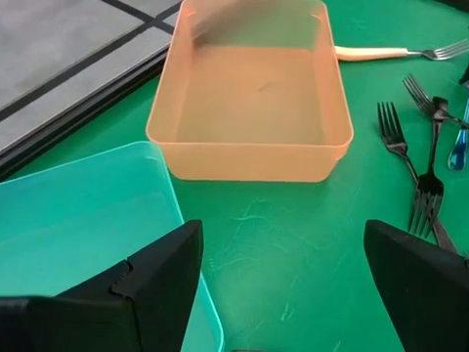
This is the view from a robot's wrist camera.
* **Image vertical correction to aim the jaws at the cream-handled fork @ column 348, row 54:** up
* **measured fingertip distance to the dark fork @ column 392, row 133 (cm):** 30.5
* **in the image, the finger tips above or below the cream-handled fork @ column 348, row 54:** below
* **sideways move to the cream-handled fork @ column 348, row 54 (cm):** right: 11.9
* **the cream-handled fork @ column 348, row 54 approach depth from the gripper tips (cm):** 37.8
